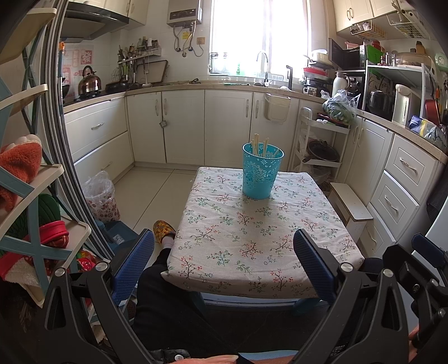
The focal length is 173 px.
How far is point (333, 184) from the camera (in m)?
0.98
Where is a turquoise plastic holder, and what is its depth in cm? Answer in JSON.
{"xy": [262, 171], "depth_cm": 50.0}
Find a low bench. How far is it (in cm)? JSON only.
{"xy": [252, 238], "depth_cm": 41.8}
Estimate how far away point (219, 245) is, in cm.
39.4
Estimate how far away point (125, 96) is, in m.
1.21
